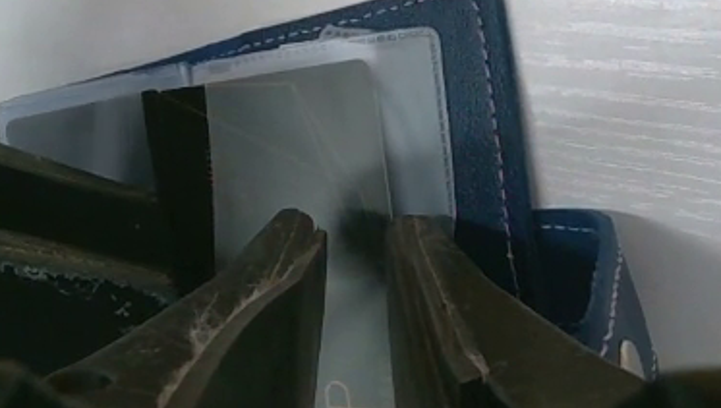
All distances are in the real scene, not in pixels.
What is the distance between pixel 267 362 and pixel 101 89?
132 millimetres

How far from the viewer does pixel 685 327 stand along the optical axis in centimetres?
13.1

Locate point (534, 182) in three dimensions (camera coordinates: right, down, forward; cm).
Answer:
(3.0, -0.4, 14.2)

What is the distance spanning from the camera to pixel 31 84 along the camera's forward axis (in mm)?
230

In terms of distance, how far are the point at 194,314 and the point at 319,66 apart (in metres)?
0.076

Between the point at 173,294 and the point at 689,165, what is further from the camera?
the point at 173,294

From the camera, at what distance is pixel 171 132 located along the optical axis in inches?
7.26

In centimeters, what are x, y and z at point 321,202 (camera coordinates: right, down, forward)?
(-0.7, -0.1, 16.4)

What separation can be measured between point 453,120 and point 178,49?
7.7 cm

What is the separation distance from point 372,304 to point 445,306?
2.47 inches

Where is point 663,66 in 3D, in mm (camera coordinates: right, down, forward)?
(46, -21, 125)

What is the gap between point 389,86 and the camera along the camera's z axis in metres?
0.151

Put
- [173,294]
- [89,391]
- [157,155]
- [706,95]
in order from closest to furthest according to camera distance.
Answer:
[89,391]
[706,95]
[173,294]
[157,155]

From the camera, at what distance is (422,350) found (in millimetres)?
106

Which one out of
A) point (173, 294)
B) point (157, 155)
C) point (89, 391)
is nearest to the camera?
point (89, 391)

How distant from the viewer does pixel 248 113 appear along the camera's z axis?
0.172 metres

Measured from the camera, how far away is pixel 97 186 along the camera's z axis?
0.182 metres

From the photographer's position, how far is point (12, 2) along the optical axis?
9.05 inches

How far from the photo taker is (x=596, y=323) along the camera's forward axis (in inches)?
4.93

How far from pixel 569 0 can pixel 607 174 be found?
29 mm

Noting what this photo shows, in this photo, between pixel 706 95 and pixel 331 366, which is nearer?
pixel 706 95

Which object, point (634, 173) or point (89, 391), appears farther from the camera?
point (634, 173)

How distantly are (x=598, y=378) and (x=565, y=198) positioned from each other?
0.065 m
